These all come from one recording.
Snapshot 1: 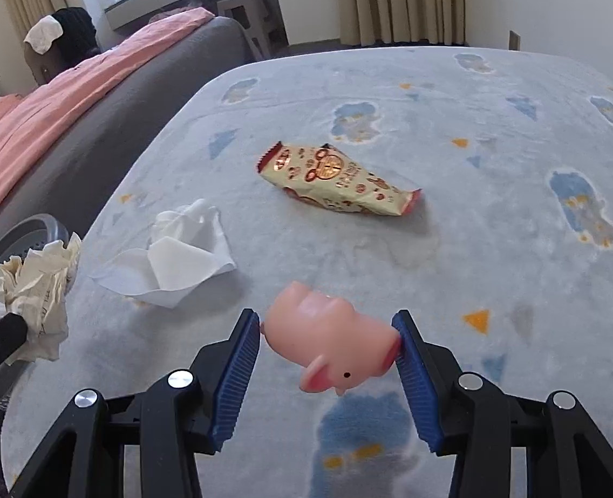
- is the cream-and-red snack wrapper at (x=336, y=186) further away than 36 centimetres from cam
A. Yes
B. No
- B
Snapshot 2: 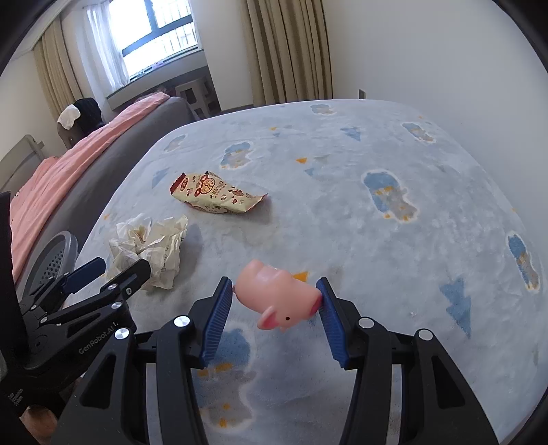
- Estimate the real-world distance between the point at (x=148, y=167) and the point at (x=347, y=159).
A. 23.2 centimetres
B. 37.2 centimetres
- B
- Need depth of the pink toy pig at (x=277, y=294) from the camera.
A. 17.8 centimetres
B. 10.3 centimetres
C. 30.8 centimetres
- B
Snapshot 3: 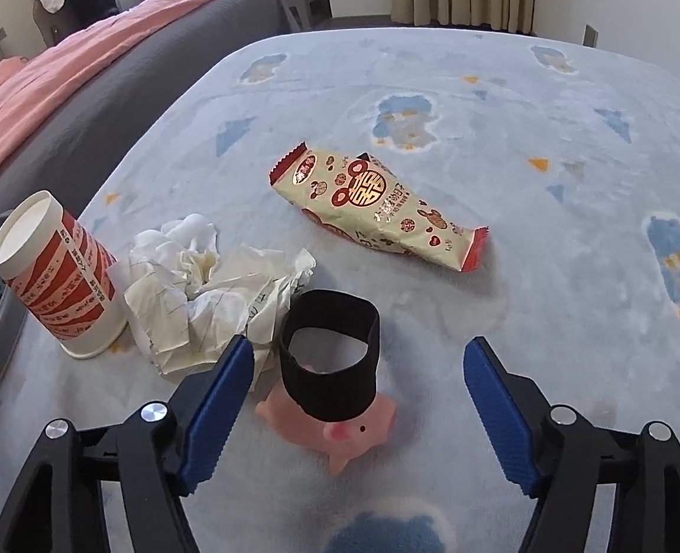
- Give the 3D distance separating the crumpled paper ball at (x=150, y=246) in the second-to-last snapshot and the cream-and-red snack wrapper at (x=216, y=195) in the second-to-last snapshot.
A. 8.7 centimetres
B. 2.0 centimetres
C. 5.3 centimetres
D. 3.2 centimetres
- A
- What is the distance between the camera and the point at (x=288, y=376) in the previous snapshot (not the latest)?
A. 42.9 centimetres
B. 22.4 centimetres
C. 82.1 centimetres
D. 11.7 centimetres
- D
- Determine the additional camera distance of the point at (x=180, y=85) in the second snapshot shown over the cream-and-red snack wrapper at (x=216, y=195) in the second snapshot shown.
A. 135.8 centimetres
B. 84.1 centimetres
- A
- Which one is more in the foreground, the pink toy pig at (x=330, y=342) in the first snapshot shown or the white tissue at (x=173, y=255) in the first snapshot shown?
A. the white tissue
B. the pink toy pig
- B
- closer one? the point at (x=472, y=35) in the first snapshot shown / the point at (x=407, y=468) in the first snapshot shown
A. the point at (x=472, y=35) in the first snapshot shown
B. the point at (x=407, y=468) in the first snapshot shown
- B
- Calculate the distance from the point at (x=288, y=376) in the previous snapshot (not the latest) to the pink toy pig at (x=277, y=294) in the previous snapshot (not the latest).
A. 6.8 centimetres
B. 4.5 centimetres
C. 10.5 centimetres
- A
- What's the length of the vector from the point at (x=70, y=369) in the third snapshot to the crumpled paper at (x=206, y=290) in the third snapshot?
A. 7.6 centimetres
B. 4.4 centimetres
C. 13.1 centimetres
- C
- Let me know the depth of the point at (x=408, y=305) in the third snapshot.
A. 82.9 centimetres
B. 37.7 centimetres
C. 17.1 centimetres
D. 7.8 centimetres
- C
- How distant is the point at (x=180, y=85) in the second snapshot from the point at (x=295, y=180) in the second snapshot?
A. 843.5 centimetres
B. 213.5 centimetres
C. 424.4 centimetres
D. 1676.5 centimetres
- B
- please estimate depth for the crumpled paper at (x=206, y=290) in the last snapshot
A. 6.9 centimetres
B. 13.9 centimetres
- B
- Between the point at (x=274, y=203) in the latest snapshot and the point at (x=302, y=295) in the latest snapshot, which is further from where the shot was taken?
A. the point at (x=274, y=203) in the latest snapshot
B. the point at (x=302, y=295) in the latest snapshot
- A
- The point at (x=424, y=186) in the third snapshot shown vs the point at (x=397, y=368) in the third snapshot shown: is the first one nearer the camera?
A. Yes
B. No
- B
